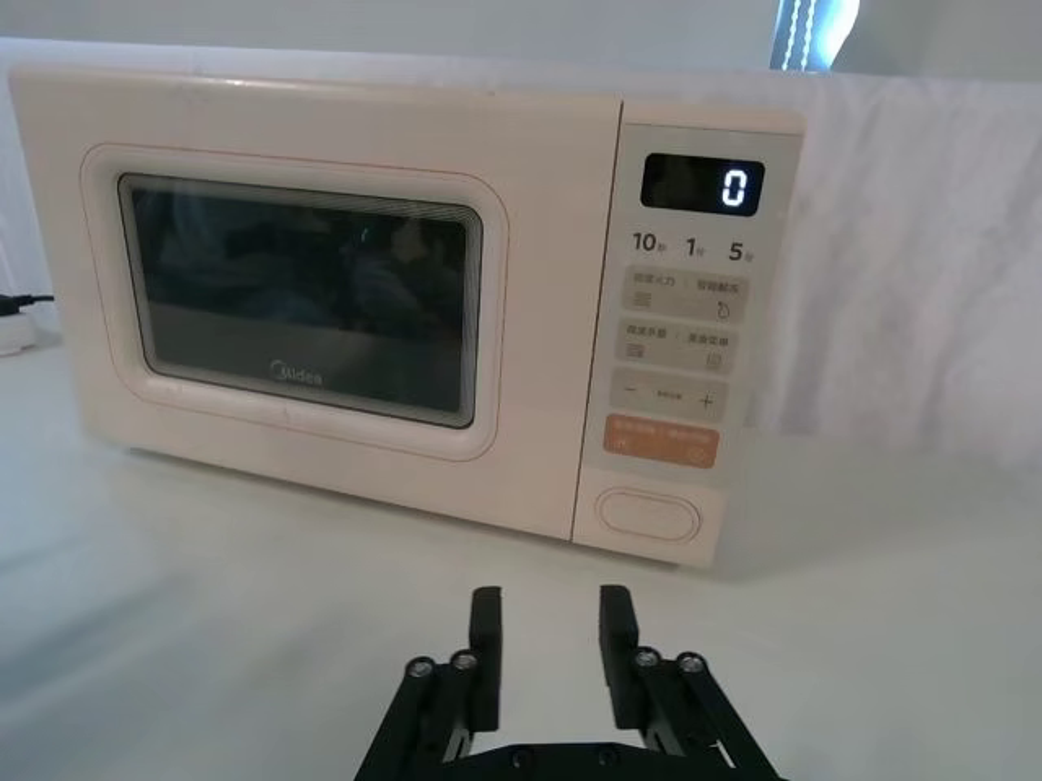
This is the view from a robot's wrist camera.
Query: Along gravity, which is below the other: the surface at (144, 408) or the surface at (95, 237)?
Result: The one that's lower is the surface at (144, 408).
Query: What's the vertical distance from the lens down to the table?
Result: The camera is 24.0 cm above the table.
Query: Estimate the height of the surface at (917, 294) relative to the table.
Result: The surface at (917, 294) is 11.8 cm above the table.
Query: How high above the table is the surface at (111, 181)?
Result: Relative to the table, the height of the surface at (111, 181) is 18.8 cm.
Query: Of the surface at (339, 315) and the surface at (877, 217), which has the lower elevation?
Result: The one that's lower is the surface at (339, 315).
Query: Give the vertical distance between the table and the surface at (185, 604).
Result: Relative to the table, the height of the surface at (185, 604) is 0.0 cm.
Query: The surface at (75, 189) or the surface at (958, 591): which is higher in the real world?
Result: Of the surface at (75, 189) and the surface at (958, 591), the surface at (75, 189) is higher.
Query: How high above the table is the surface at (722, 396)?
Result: Relative to the table, the height of the surface at (722, 396) is 11.8 cm.
